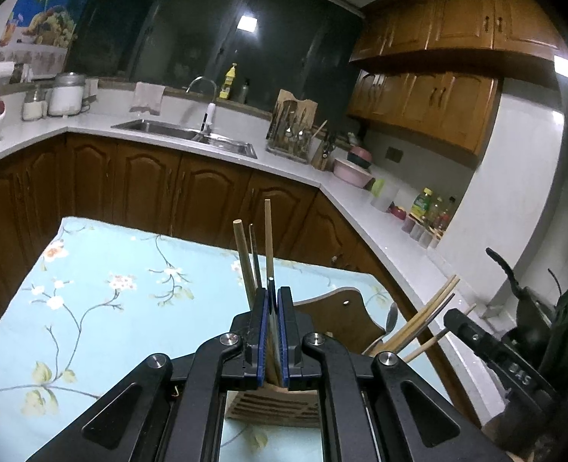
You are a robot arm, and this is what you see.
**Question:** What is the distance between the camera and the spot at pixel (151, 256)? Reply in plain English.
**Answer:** Measured from the camera, the spot at pixel (151, 256) is 0.38 m away.

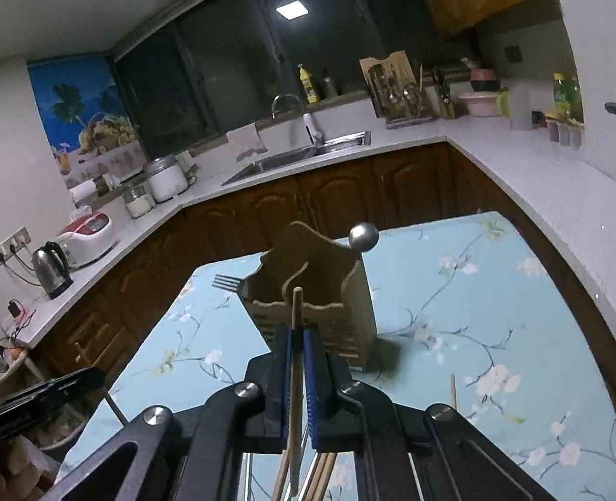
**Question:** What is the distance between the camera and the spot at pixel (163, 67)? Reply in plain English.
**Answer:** Measured from the camera, the spot at pixel (163, 67) is 1.80 m away.

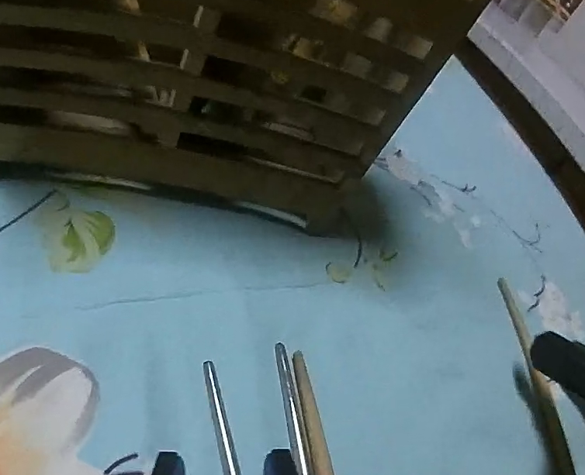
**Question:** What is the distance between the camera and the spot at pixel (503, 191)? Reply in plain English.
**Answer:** Measured from the camera, the spot at pixel (503, 191) is 0.33 m away.

